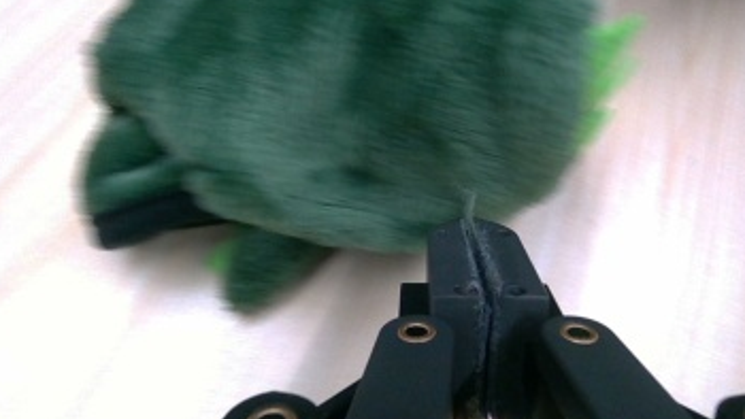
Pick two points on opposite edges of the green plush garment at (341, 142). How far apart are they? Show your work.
True size ≈ 13.7 cm
Opposite edges: (94, 142), (580, 142)
Size in pixels = 580 − 94 = 486 px
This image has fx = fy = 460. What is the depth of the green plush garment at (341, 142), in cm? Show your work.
Depth = focal length × true size ÷ size in pixels = 460 × 13.7 ÷ 486 = 13.0 cm
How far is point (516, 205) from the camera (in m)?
0.118
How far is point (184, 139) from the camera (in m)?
0.119
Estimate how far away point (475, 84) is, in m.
0.116
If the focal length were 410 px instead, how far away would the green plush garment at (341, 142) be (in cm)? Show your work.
Depth = focal length × true size ÷ size in pixels = 410 × 13.7 ÷ 486 = 11.6 cm
